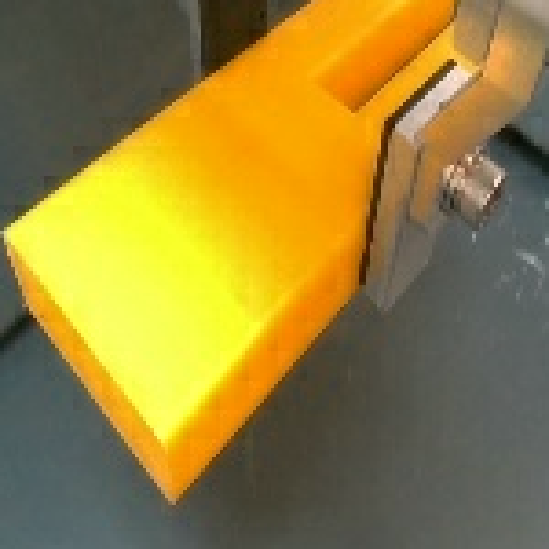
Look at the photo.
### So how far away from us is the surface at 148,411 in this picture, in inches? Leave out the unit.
4.1

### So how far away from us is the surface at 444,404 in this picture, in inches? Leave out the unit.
8.6

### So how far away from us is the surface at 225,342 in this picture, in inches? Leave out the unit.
4.4

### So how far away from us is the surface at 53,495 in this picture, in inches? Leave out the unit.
7.8

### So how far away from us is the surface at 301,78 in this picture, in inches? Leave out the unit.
6.2

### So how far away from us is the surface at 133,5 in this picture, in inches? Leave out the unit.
9.6

